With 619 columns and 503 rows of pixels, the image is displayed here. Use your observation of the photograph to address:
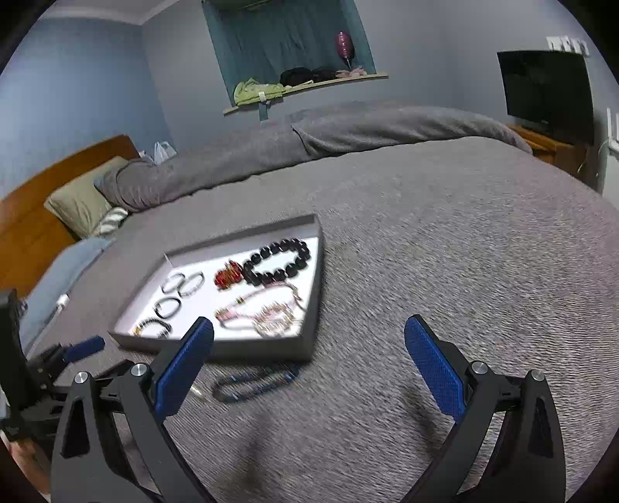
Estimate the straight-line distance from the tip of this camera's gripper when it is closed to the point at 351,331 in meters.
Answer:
0.074

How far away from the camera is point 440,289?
0.627ft

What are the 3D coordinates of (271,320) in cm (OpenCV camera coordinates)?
(-3.4, 6.5, 22.3)

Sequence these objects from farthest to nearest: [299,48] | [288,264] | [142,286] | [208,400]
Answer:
1. [299,48]
2. [142,286]
3. [288,264]
4. [208,400]

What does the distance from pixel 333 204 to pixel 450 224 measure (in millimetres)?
203

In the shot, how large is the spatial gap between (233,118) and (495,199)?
2.355 meters

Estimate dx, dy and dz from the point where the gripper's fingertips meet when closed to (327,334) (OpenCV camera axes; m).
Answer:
(0.017, 0.032, 0.063)

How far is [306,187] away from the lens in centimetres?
51.5

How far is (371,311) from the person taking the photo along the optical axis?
0.198 meters

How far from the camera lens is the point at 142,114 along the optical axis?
157.0 centimetres

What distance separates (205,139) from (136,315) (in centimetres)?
236.1

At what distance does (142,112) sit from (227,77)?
0.907 m

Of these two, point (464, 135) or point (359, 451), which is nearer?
point (359, 451)

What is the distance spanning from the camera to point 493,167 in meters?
0.363

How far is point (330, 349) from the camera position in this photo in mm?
178

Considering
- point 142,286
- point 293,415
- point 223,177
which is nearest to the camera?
point 293,415

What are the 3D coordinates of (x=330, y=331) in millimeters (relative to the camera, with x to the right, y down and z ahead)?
(20, 66, 193)

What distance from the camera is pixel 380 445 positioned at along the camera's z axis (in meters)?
0.105

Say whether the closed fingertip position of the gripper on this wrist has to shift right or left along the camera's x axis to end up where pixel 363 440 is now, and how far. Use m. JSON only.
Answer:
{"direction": "right", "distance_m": 0.034}

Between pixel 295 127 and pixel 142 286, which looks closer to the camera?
pixel 142 286

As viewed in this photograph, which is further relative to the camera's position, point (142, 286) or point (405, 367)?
point (142, 286)

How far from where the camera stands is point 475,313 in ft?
0.506

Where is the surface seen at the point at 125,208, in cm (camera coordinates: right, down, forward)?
(-90.6, -22.6, 92.0)

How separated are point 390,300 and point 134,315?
0.356 m

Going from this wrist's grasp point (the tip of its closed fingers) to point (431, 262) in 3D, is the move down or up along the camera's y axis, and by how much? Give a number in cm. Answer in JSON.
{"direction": "up", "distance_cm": 2.7}

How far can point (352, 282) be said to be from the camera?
0.771ft

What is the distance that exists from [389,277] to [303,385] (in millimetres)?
131
